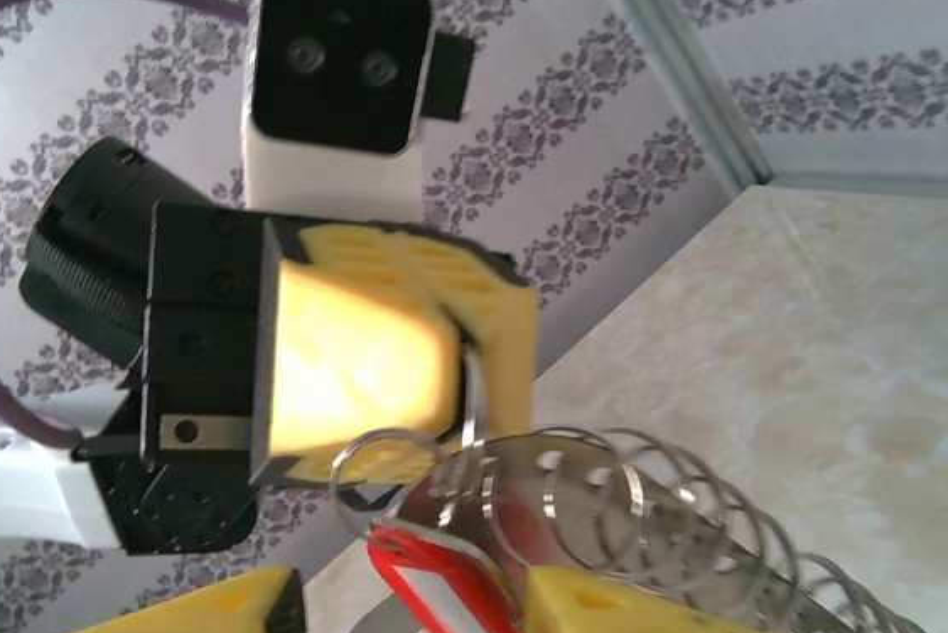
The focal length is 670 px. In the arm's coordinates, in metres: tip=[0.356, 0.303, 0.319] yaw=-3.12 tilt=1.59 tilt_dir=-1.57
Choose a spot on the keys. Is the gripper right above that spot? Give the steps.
Keys: at (454, 608)
Going straight down, the gripper lands: below the picture
Gap right in the picture ≈ -0.003 m
Gap up in the picture ≈ 0.010 m
Picture right, in the arm's axes = (cos(yaw), sin(yaw)) = (cos(-3.12), sin(-3.12)) = (-1.000, -0.022)
Picture up, in the arm's axes = (-sin(yaw), cos(yaw)) = (0.022, -1.000)
Move = gap right × picture right + gap up × picture up = -0.003 × (-1.000, -0.022) + 0.010 × (0.022, -1.000) = (0.003, -0.010) m
Goal = tip + move = (0.356, 0.303) + (0.003, -0.010) = (0.359, 0.293) m
Distance to move = √(0.003² + (-0.010)²) = 0.010 m
Lined up (within 0.02 m)? 0.010 < 0.02, so yes
